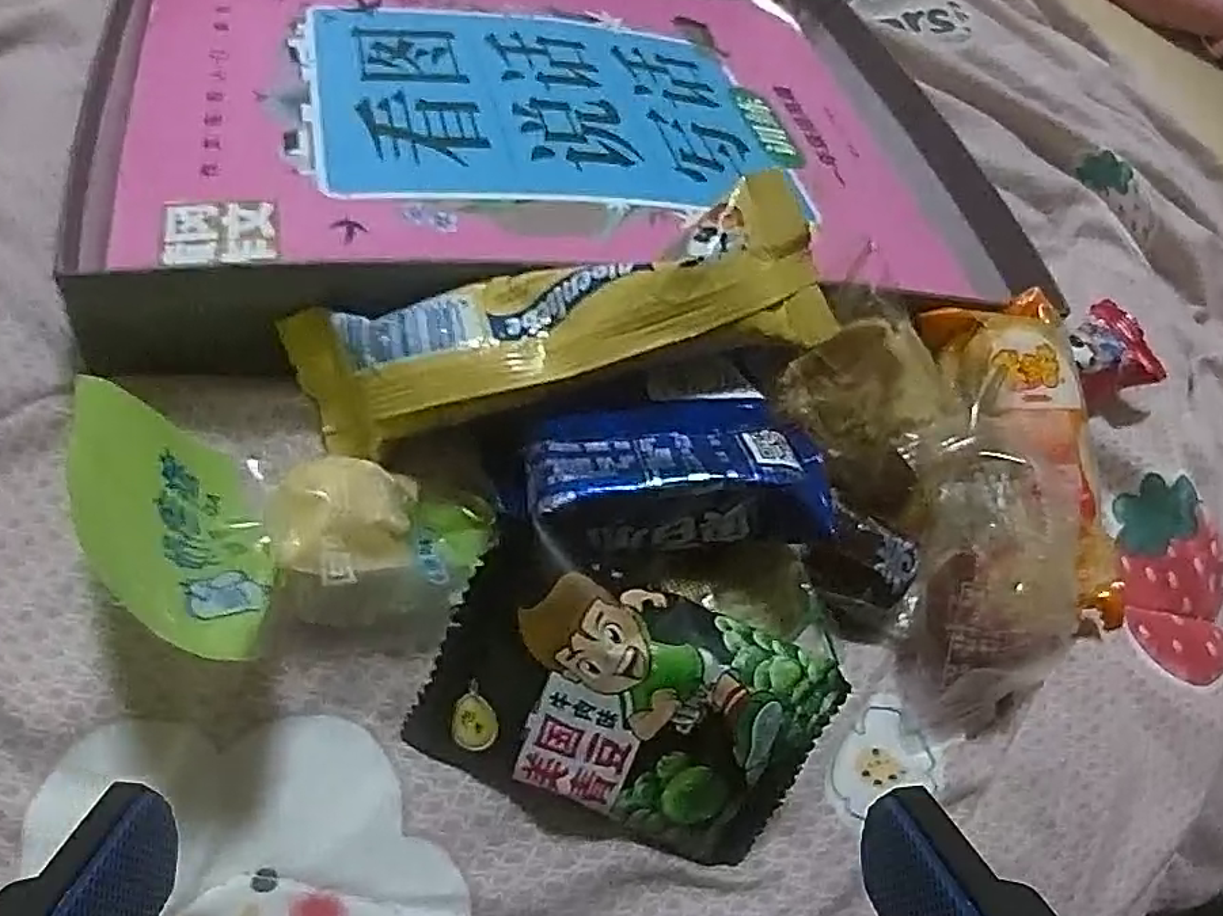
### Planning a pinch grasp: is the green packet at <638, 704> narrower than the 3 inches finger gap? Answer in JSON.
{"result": true}

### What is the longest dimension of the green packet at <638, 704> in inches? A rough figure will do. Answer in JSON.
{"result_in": 3}

